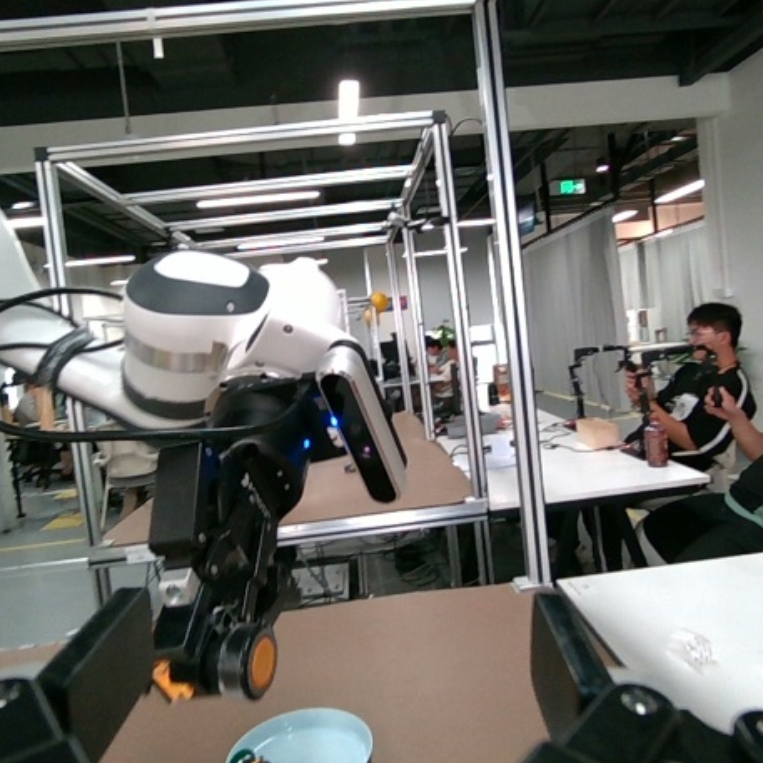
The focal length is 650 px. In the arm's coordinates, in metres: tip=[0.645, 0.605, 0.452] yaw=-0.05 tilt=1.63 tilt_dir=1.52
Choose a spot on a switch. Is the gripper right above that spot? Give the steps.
Switch: pixel (246, 658)
Spot straight below the gripper: below the picture
Offset right in the picture: about -0.106 m
Offset up in the picture: about 0.275 m
Picture right, in the arm's axes = (cos(yaw), sin(yaw)) = (cos(-0.05), sin(-0.05)) = (0.999, -0.050)
Picture up, in the arm's axes = (-sin(yaw), cos(yaw)) = (0.050, 0.999)
Move = offset right * picture right + offset up * picture up = -0.106 * (0.999, -0.050) + 0.275 * (0.050, 0.999) = (-0.092, 0.280) m
Goal = tip + move = (0.645, 0.605) + (-0.092, 0.280) = (0.553, 0.885) m
Distance to move = sqrt((-0.092)^2 + 0.280^2) = 0.295 m
Lined up (within 0.02 m)? 0.295 >= 0.02, so no
